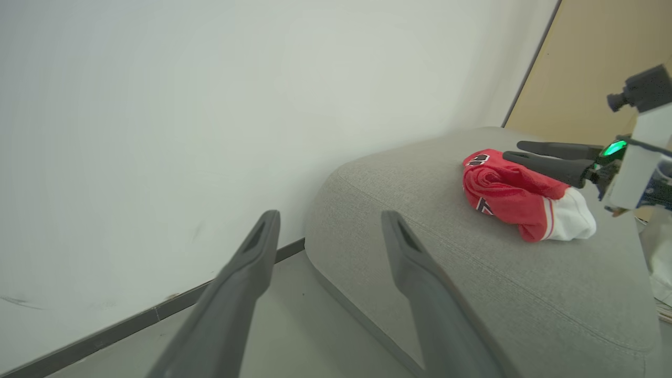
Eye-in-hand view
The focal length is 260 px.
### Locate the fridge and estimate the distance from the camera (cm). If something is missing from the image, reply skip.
skip

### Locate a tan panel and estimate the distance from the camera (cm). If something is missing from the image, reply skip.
(588, 78), 100.7 centimetres

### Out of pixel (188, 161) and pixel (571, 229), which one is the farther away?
Pixel (188, 161)

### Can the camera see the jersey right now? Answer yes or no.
Yes

